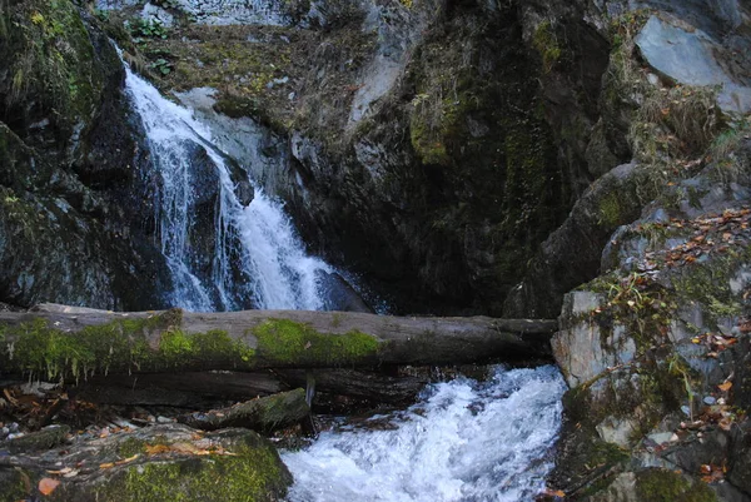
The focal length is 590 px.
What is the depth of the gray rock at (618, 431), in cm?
396.5
